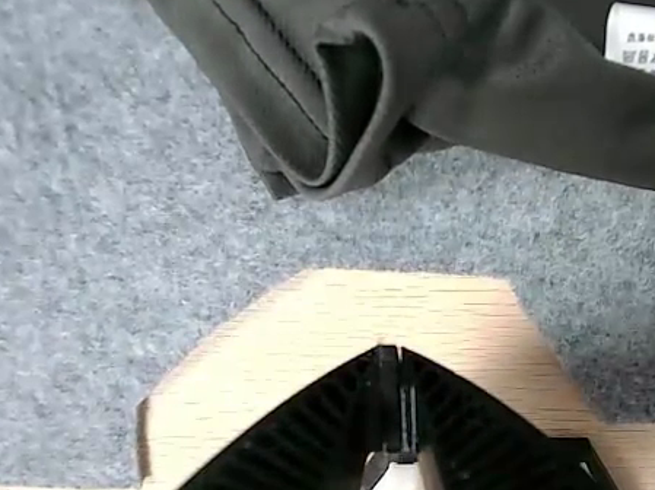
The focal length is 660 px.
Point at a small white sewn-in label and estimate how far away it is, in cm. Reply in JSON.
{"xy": [639, 31], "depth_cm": 16.4}
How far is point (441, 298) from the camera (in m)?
0.19
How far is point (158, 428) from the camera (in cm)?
21.3
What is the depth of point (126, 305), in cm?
19.2
